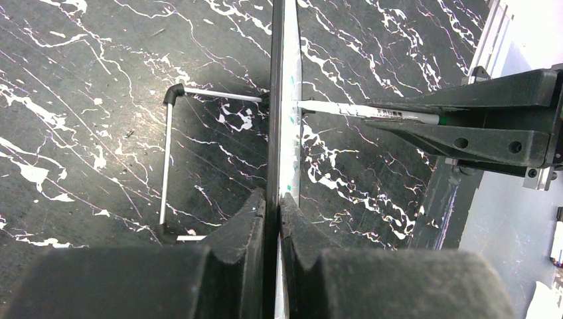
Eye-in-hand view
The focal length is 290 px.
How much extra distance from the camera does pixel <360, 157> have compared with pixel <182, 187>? Looks like 11 centimetres.
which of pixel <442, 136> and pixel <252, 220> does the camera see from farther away It's pixel <442, 136>.
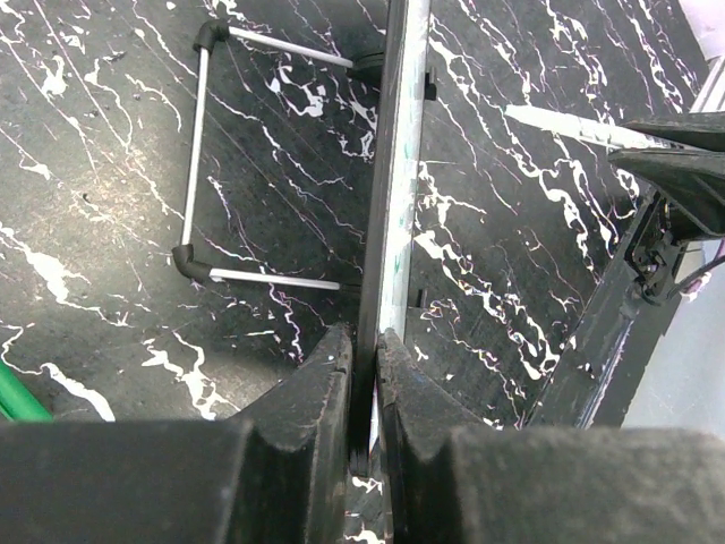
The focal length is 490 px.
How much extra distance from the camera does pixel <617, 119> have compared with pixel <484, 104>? Looks like 11 centimetres.
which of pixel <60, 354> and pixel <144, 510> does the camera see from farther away It's pixel <60, 354>.
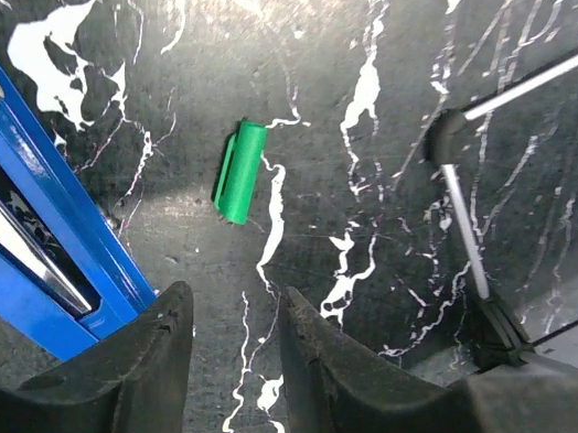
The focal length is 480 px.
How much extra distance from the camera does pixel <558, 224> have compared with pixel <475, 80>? Looks like 5 centimetres.
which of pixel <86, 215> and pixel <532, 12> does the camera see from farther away It's pixel <532, 12>.
